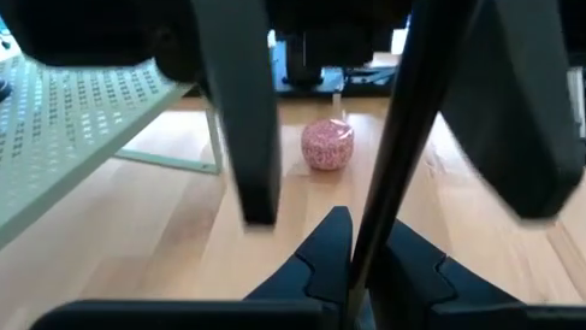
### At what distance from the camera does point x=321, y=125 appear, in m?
0.456 meters from the camera.

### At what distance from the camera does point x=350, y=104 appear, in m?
0.581 meters from the camera.

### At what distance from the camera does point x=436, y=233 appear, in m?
0.374 meters from the camera.

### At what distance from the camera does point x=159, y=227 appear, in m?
0.405 meters from the camera.

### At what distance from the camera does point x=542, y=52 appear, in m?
0.058 meters from the camera.

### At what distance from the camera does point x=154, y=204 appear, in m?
0.434 meters from the camera.

